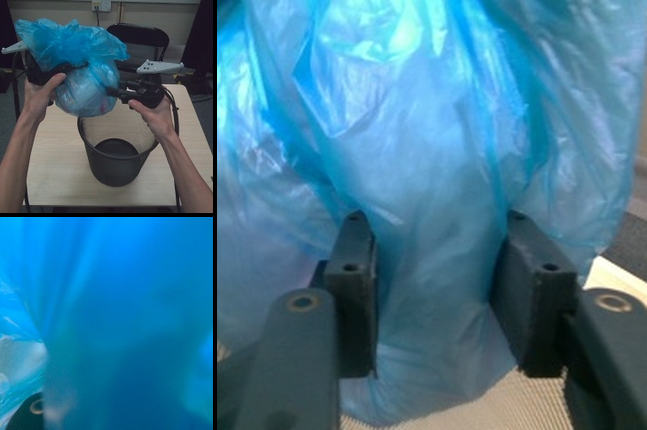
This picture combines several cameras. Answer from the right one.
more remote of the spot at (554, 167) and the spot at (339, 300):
The spot at (554, 167).
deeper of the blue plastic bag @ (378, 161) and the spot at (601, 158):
The spot at (601, 158).
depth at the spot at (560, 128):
0.106 meters.
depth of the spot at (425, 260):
0.093 meters.
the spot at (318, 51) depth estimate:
0.089 meters.
